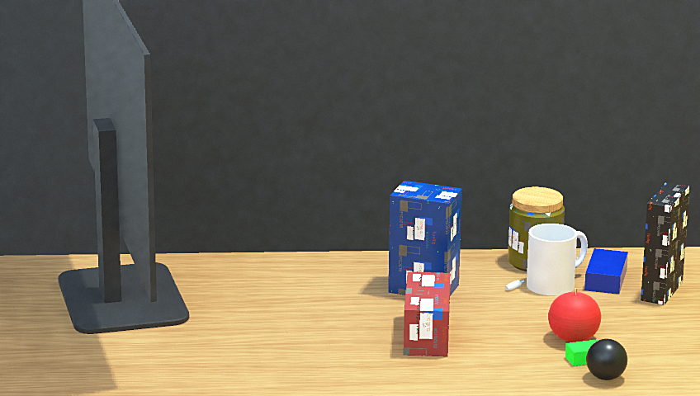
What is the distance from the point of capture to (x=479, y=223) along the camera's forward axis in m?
3.561

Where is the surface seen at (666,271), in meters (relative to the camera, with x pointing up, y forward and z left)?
(-0.110, 3.086, -0.471)

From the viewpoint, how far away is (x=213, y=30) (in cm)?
340.7

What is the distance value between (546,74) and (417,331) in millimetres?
713

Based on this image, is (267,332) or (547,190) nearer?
(267,332)

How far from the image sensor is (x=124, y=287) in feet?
10.248

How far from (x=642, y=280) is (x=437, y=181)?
53.2cm

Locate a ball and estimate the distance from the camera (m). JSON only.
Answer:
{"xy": [607, 359], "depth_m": 2.838}

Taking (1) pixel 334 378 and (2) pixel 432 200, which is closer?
(1) pixel 334 378

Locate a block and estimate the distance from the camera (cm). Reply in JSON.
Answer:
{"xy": [606, 271], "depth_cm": 314.8}

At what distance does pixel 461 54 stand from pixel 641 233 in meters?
0.460

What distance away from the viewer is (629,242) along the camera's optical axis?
11.776 ft

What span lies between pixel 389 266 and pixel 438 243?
9.1 centimetres

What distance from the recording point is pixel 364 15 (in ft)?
11.196

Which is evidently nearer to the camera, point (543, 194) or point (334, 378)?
point (334, 378)

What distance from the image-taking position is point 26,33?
339.2 cm

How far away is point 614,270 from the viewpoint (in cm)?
315.2

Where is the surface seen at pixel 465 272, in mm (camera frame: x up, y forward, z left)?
(-116, 3213, -178)

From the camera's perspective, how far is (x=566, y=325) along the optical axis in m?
2.948
